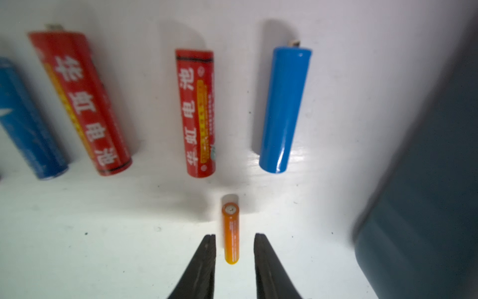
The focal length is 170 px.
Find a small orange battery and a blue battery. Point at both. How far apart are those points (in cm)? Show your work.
Small orange battery: at (229, 208), depth ≈ 9.6 cm
Blue battery: at (291, 58), depth ≈ 5.7 cm
Gap in the image plane ≈ 6.5 cm
Depth gap = 9.6 - 5.7 = 3.9 cm
Straight-line distance = √(gap in the image plane² + depth gap²) = √(6.5² + 3.9²) = 7.6 cm
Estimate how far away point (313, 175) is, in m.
0.097
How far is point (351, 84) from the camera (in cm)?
7.5
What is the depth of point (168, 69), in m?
0.065
